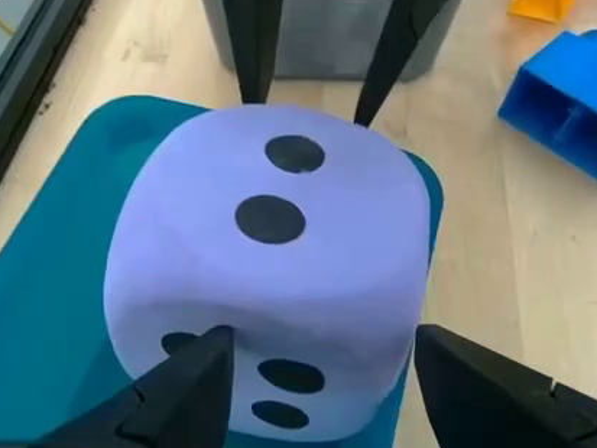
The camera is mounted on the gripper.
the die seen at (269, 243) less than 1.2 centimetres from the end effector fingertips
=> No.
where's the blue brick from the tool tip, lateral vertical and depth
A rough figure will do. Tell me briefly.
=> 12 centimetres right, 5 centimetres up and 12 centimetres forward in the gripper frame.
